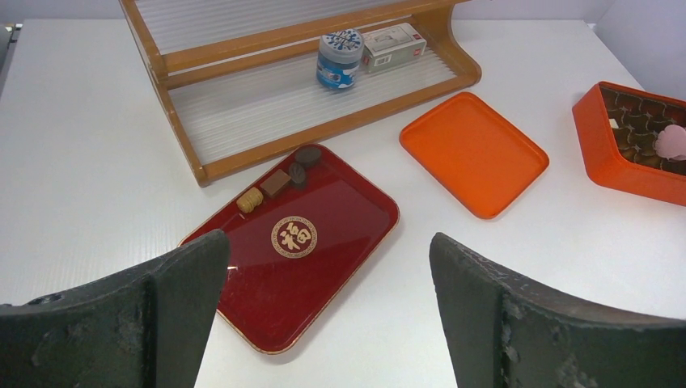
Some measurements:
1. In order to align with the red tray @ (279, 290), should the arm translate left or right?
left
2. Do you know how far the fingertips are from the brown chocolate @ (277, 181)?
31.1 cm
3. How far is the red tray @ (279, 290) in front of your fingers, counting only the gripper's forward direction?
8.4 cm
